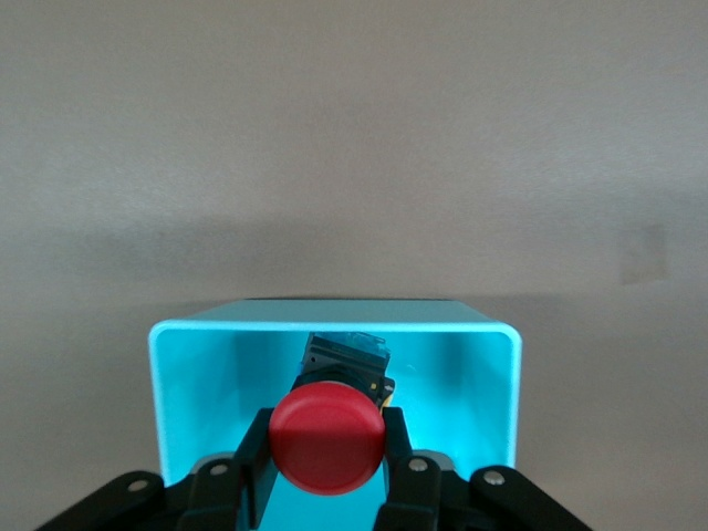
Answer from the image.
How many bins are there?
One.
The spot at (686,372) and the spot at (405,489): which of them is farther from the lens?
The spot at (686,372).
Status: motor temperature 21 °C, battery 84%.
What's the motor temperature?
The motor temperature is 21 °C.
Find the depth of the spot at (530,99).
8.3 inches.
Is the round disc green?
No, it's red.
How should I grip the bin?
Gently, by its rim.
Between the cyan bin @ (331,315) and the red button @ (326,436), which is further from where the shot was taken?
The cyan bin.
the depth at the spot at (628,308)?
8.8 inches.
